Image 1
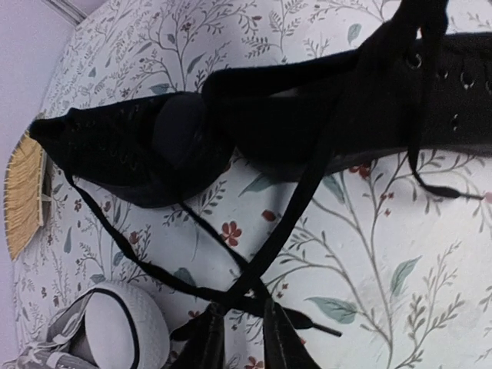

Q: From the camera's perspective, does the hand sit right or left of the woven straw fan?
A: right
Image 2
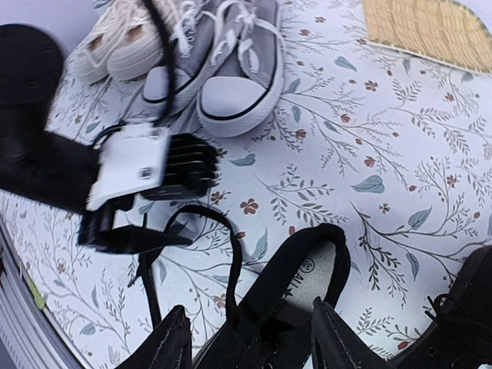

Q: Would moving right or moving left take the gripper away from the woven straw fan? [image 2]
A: left
